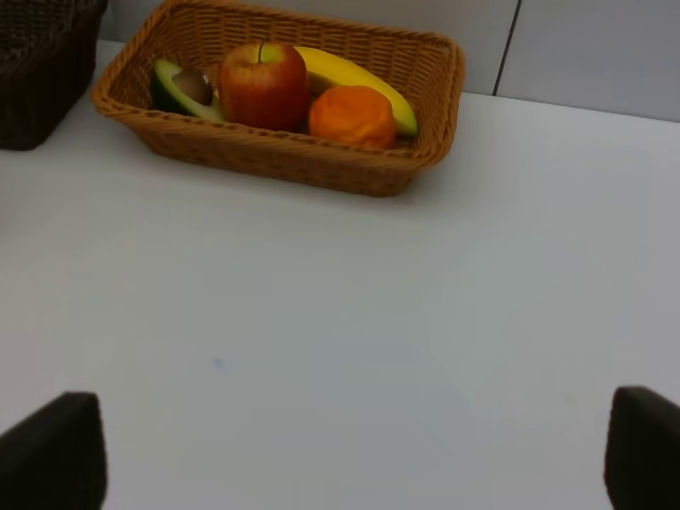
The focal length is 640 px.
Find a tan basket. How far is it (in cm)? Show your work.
Pixel: (288, 159)
Opposite edges: (109, 65), (456, 124)
Size in the image = √((456 - 109)² + (124 - 65)²) = 352 px
True size ≈ 29.4 cm
Distance = focal length · true size / size in the image = 640 · 29.4 / 352 = 53.5 cm
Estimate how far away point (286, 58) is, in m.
0.535
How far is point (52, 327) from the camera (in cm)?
45.1
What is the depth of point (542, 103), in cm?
67.3
